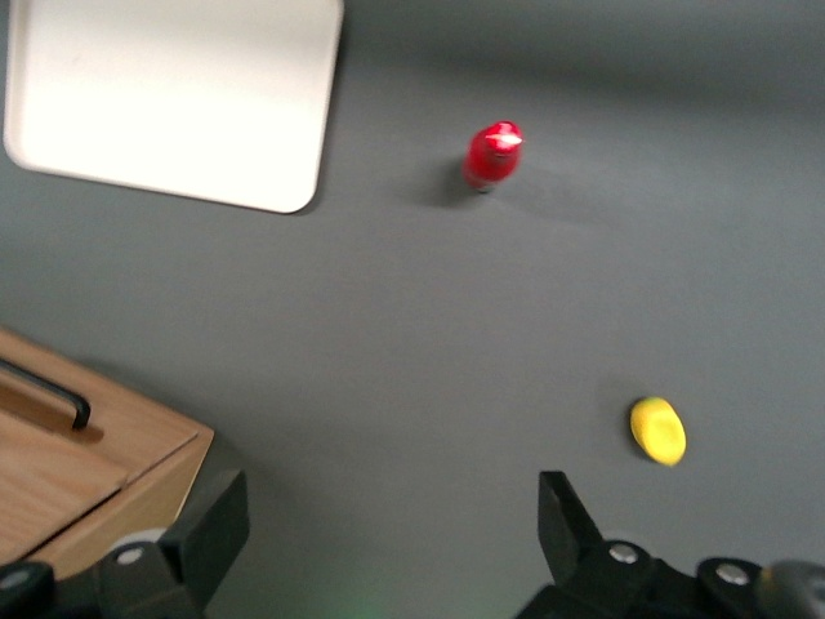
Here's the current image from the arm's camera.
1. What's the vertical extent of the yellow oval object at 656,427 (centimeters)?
I'd say 4.4 cm.
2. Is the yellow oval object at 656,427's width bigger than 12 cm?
No
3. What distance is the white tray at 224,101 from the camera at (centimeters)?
About 59.2 cm from the camera.
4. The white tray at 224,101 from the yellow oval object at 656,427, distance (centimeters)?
It's about 64.6 cm.
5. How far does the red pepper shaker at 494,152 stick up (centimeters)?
It's 17.6 cm tall.
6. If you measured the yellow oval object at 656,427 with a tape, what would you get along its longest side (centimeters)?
It's about 8.4 cm long.
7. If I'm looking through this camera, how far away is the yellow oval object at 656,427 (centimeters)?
58.5 cm, roughly.
